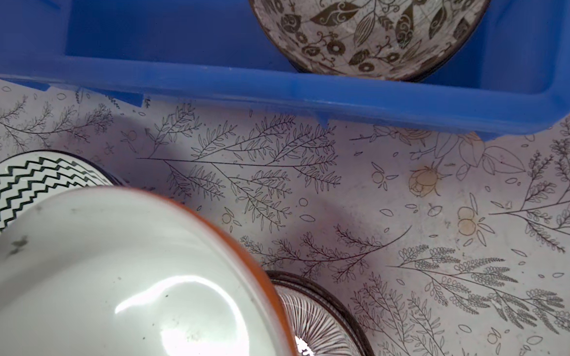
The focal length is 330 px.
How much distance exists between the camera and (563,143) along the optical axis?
0.196m

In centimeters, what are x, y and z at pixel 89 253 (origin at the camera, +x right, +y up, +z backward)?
(-6.9, -2.5, -11.8)

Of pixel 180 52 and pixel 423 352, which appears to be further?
pixel 180 52

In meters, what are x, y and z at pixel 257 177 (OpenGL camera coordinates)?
(-0.021, 0.000, -0.251)

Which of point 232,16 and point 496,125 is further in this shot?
point 232,16

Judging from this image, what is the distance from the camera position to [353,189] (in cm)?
23.0

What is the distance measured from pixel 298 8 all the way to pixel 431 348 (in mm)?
219

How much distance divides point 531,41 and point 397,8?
0.261 ft

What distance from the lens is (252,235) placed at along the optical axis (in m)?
0.250

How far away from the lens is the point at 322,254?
23.4cm

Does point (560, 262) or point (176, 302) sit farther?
point (560, 262)

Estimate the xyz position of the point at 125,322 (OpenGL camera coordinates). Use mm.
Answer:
(-64, -55, -132)

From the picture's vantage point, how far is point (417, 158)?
0.219 m

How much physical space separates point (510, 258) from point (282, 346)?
18.6cm

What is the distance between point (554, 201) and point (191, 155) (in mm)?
252

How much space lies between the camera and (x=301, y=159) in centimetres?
24.2

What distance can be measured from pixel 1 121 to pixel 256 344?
1.140 feet

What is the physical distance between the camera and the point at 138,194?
95 mm

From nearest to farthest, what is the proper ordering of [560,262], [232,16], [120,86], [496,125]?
[496,125] < [120,86] < [560,262] < [232,16]

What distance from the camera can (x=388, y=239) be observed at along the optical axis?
22.2cm

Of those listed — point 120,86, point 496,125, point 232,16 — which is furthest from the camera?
point 232,16

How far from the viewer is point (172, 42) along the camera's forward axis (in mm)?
270

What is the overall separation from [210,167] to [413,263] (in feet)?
0.539
